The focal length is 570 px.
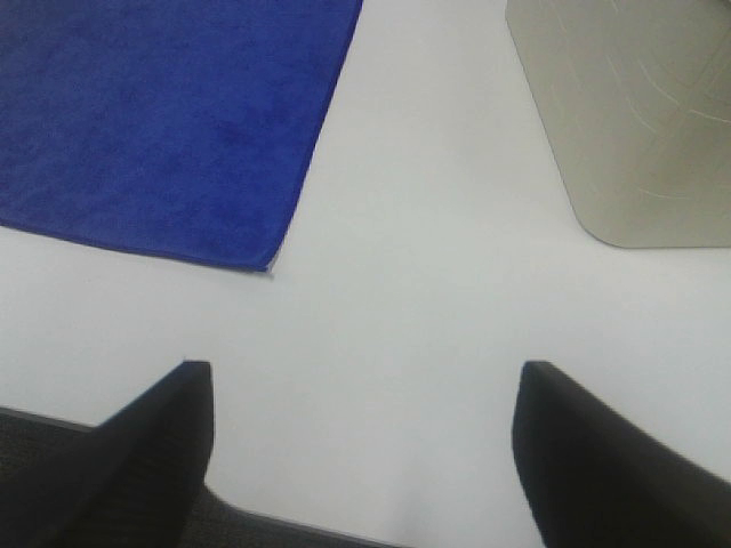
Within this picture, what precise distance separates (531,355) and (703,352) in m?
0.106

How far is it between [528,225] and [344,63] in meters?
0.222

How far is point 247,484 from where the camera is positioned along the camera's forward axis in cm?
31.1

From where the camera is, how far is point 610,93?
34.6 centimetres

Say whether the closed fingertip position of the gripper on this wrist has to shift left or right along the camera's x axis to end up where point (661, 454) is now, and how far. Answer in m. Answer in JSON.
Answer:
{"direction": "right", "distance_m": 0.042}

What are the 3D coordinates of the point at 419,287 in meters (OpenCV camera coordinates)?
(0.036, 0.022, 0.382)

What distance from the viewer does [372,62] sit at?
51.3 cm

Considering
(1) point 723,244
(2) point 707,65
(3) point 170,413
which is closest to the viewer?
(3) point 170,413

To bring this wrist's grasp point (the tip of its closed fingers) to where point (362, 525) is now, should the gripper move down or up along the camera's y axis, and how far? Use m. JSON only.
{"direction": "down", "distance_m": 0.110}

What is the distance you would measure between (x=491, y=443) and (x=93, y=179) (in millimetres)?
327

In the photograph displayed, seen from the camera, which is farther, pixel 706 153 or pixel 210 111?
pixel 210 111

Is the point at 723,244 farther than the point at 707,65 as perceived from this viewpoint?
Yes

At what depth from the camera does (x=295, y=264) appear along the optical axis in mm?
391

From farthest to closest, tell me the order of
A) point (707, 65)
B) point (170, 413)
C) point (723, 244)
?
point (723, 244) → point (707, 65) → point (170, 413)

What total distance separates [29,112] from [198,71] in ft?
0.440

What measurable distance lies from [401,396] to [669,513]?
10.85 inches

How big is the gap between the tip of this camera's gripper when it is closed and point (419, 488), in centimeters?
21.5

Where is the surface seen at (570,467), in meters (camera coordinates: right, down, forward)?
(0.035, 0.037, 0.099)

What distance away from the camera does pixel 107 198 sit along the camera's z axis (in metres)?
0.409

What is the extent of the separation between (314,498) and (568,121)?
0.302 m

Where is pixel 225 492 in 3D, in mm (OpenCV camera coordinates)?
(-75, 128, 308)

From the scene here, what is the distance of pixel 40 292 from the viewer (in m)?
0.379

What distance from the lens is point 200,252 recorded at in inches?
15.19

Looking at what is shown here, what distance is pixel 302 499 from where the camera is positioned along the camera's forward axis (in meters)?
0.307

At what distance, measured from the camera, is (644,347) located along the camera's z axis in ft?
1.176

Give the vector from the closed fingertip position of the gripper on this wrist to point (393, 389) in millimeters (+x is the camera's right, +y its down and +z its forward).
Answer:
(16, 50, 221)

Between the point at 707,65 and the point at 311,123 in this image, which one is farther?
the point at 311,123
